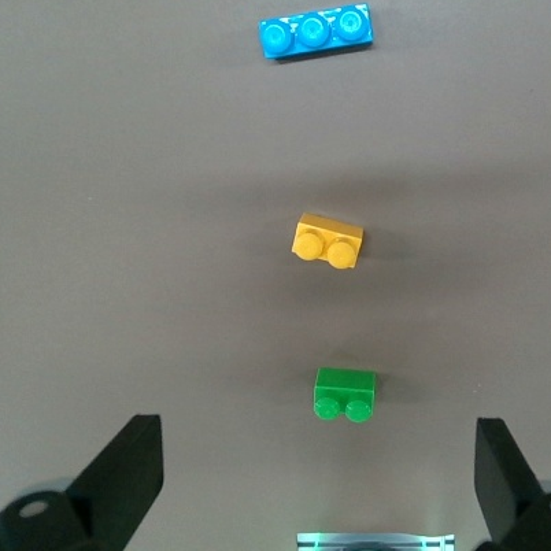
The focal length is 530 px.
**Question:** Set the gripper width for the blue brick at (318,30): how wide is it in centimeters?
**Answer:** 3.4cm.

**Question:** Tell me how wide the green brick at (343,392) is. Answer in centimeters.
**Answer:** 6.1cm.

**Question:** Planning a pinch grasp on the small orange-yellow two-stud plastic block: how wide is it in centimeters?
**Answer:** 4.1cm.

